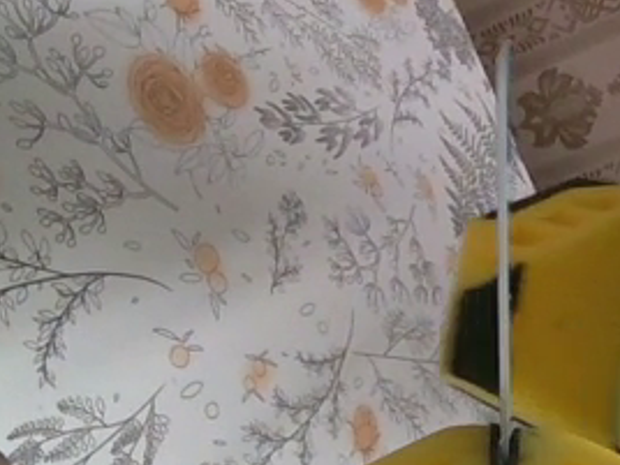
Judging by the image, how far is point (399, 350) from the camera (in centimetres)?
44.3

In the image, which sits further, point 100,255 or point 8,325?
point 100,255

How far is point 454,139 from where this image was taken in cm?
57.5

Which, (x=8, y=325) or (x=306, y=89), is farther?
(x=306, y=89)

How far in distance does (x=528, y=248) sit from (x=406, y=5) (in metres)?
0.45

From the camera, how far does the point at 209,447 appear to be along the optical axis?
0.33 meters

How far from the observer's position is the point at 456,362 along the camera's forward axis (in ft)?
0.49

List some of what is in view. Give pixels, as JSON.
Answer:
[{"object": "card", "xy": [503, 195]}]

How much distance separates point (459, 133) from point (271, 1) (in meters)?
0.18

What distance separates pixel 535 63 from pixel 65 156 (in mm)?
476

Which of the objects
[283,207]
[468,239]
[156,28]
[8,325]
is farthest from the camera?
[283,207]

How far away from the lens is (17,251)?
295mm

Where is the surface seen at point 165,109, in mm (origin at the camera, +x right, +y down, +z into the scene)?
(-55, -49, 367)

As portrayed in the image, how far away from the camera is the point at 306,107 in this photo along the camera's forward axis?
0.45 metres

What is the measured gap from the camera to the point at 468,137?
59.4 cm

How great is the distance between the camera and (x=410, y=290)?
1.540 ft

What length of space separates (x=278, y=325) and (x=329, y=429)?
4.8cm

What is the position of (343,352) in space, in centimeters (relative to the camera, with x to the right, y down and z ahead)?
(1.6, 5.2, 40.7)
